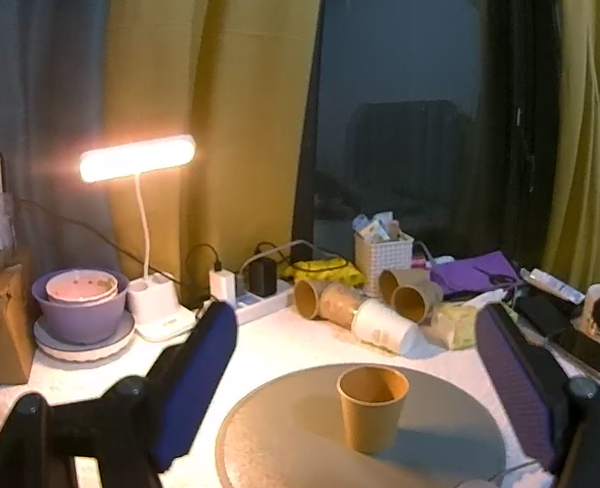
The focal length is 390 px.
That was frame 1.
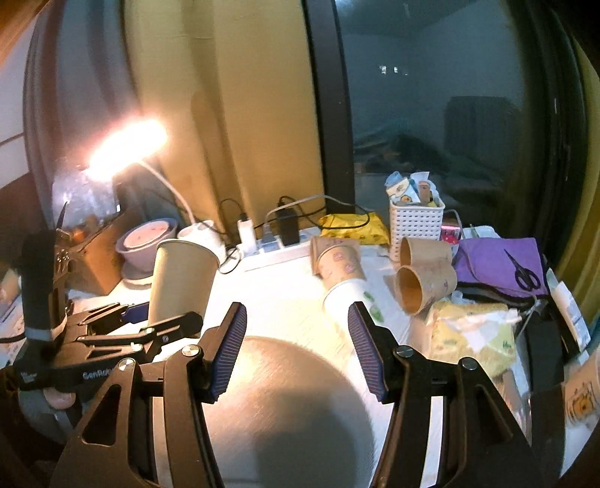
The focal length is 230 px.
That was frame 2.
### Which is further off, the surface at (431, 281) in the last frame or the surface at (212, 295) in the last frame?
The surface at (212, 295) in the last frame.

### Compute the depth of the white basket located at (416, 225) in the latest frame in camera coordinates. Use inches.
About 14.6 inches.

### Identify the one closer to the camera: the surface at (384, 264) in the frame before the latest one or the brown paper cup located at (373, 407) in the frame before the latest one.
The brown paper cup located at (373, 407) in the frame before the latest one.

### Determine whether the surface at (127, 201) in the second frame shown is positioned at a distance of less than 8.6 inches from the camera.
No.

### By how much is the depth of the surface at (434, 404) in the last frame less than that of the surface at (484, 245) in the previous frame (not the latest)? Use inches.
46.1 inches.

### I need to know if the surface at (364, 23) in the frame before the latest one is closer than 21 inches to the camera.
No.

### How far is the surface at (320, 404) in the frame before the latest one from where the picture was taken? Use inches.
About 18.1 inches.

